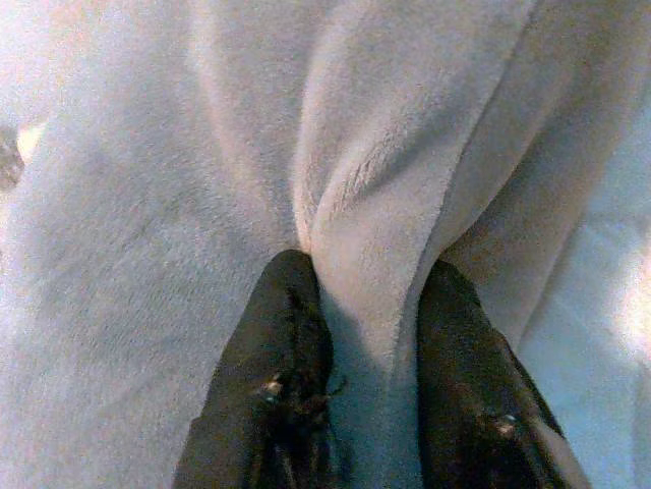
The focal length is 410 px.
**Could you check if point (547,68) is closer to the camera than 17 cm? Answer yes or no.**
Yes

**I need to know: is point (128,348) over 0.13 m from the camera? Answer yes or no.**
No

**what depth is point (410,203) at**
Approx. 7.2 cm

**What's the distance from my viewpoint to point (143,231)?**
Approx. 9.9 cm

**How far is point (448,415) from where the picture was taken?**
Approx. 6.2 cm

